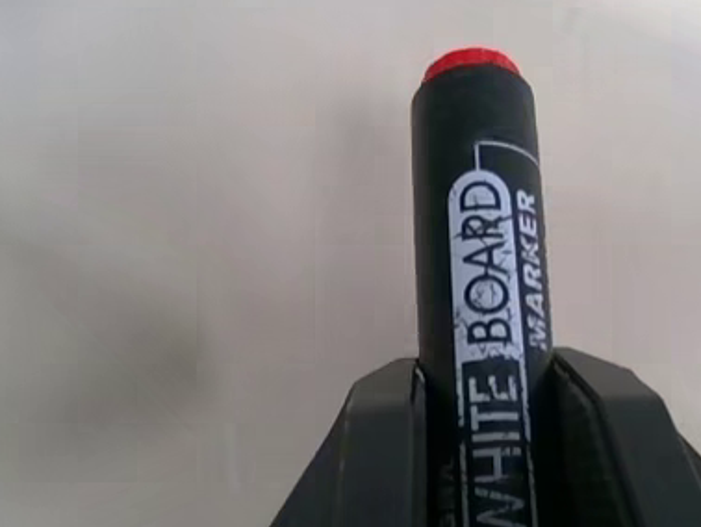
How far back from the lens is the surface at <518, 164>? Approx. 93 millimeters
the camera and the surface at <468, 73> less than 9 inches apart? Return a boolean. True
